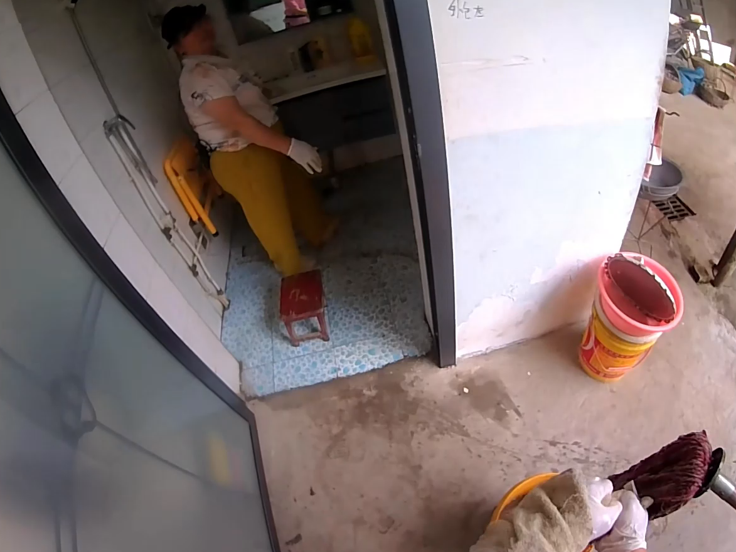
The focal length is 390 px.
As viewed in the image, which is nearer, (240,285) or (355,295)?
(355,295)

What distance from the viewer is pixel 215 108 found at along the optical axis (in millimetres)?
1201

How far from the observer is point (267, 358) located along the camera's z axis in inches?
69.09

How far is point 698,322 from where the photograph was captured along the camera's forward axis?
1447 mm

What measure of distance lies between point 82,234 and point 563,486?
1.085 metres

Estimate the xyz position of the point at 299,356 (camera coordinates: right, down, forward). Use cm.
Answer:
(-31.4, 36.7, 173.5)

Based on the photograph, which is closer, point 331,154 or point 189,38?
point 189,38

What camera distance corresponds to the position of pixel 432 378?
5.069 feet

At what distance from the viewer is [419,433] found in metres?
1.399

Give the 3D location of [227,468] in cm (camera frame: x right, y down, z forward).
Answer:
(-47.5, 63.3, 111.5)

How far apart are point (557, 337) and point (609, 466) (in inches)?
24.84

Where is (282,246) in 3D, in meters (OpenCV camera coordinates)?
(-0.413, -0.143, 1.834)

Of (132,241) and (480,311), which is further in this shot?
(480,311)

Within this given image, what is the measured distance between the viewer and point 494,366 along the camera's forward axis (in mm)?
1504

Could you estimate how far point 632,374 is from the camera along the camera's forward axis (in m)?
1.368

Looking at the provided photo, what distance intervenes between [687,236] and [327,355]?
7.740 feet

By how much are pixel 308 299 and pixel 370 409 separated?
1.760 feet

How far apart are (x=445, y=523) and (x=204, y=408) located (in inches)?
35.88

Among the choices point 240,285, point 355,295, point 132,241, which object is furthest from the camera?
point 240,285

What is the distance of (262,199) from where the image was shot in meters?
1.593

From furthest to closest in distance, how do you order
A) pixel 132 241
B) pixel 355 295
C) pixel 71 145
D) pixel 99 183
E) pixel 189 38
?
pixel 355 295, pixel 189 38, pixel 132 241, pixel 99 183, pixel 71 145

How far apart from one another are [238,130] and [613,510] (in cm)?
147.8

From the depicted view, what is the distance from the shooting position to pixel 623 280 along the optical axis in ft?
3.729
